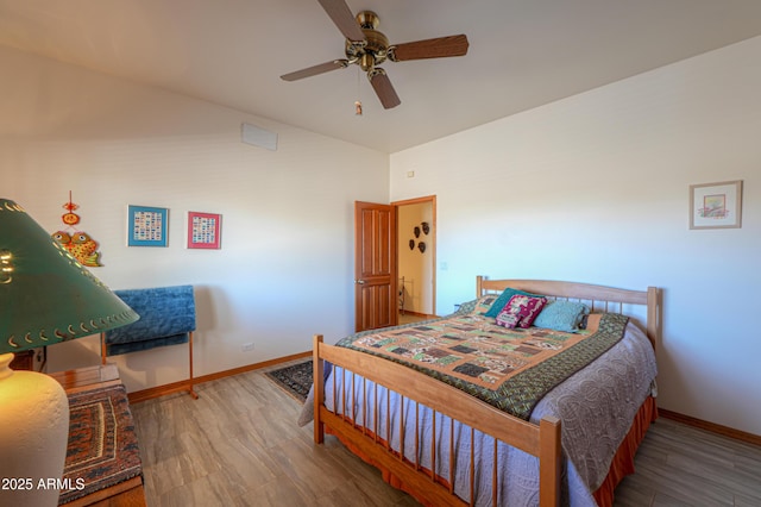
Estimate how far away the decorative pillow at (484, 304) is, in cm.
333.6
